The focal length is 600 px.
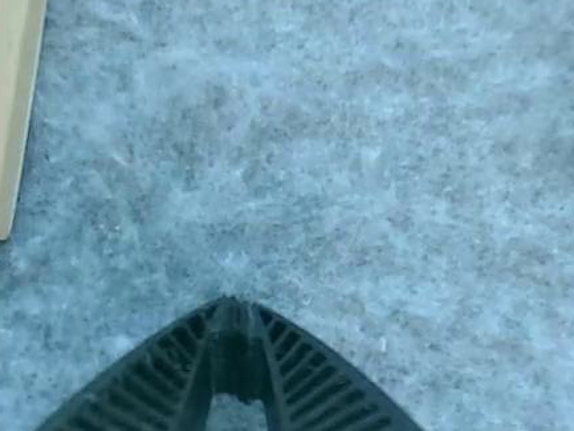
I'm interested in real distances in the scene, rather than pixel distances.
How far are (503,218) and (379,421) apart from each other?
5.9 cm

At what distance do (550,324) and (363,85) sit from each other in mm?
65

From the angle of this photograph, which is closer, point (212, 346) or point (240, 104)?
point (212, 346)

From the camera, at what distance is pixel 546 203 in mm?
131

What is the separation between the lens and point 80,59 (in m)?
0.141

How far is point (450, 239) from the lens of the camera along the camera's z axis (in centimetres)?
13.0

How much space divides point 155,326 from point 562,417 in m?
0.088

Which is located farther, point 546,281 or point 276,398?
point 546,281

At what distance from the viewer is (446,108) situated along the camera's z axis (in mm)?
134

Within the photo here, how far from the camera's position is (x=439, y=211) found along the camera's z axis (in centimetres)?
13.1

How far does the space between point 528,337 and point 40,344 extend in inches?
4.15

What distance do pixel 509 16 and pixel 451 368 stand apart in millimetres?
79

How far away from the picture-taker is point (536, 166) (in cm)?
13.1

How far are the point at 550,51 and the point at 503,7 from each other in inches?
0.57

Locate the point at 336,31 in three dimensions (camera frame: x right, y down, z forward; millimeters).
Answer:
(11, -43, 137)

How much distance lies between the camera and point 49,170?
0.138 m

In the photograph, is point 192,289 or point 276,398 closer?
point 276,398

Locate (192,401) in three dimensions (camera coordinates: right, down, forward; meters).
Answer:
(-0.016, 0.031, 0.101)

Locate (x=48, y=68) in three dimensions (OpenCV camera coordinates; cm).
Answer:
(-5.7, -3.5, 14.1)

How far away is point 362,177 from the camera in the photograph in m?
0.133

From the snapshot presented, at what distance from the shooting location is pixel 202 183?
0.135m
